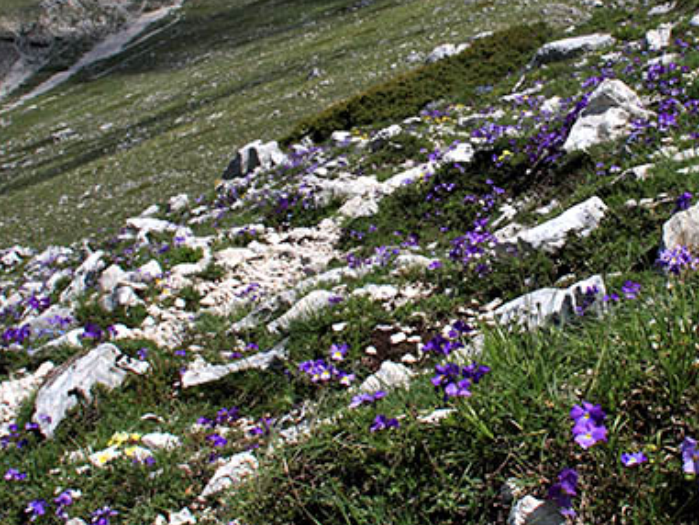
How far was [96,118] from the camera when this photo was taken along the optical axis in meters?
60.2

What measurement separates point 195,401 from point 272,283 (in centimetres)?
311

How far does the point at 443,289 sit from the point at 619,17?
1642 centimetres

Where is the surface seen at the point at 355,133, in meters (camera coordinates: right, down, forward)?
(0.21, -3.58, 18.72)

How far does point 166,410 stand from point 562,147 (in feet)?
20.4

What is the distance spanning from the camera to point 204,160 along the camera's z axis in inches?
1175

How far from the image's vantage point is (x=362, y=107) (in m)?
21.7

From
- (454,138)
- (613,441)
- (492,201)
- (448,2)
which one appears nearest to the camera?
(613,441)

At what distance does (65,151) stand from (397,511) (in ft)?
166

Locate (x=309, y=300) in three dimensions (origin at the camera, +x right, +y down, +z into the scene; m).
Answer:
(-0.41, 0.40, 8.00)

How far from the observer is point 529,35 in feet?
78.1

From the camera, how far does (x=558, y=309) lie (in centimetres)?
504

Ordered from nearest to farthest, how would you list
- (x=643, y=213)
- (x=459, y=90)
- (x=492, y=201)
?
(x=643, y=213) < (x=492, y=201) < (x=459, y=90)

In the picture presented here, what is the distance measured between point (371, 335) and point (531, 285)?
1.72 metres

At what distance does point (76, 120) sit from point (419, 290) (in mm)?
61836

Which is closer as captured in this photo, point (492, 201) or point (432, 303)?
point (432, 303)

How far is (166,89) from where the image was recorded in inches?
2453

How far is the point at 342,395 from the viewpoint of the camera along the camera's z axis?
587 cm

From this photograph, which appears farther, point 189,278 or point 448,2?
point 448,2

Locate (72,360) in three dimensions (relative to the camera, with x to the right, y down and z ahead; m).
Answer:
(-3.20, 1.11, 8.99)

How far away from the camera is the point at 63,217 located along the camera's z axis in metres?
29.9

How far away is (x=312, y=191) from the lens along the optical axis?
13.0 meters

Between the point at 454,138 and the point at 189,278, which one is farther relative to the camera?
the point at 454,138
